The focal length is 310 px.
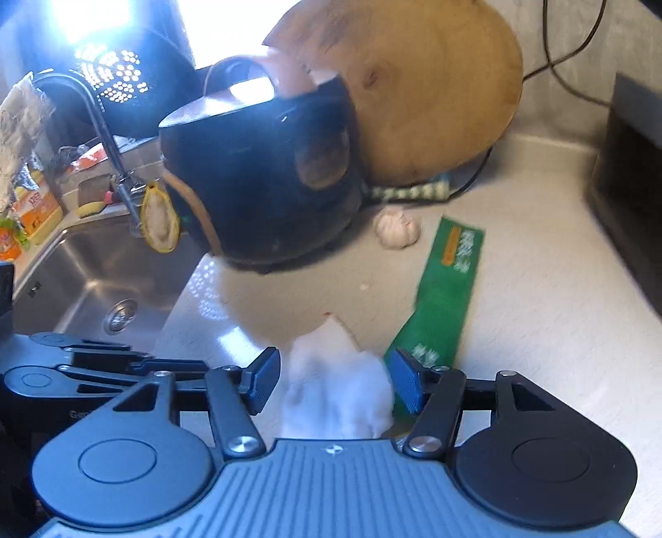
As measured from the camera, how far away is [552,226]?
34.1 cm

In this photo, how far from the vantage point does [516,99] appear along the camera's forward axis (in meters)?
0.280

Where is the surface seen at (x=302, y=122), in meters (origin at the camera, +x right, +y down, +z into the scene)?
(-0.026, -0.124, 0.214)

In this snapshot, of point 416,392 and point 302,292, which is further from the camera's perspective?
point 302,292

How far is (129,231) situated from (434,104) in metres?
0.666

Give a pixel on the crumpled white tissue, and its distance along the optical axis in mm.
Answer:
(337, 393), 219 mm

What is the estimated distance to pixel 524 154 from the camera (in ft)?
1.430

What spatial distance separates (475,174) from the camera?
402 millimetres

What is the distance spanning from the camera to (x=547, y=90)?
0.350 meters

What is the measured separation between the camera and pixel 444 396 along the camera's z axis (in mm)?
79

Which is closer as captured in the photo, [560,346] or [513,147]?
[560,346]

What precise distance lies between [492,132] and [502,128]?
0.047ft

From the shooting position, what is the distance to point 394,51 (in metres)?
0.310

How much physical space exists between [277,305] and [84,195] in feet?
2.410

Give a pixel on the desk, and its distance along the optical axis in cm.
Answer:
(538, 289), 27.7 cm

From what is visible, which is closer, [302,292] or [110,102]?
[302,292]

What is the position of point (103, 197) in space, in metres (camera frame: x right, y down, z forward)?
(-0.597, -0.221, 0.606)

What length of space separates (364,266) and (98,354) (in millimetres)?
267

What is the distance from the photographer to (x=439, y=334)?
234 millimetres
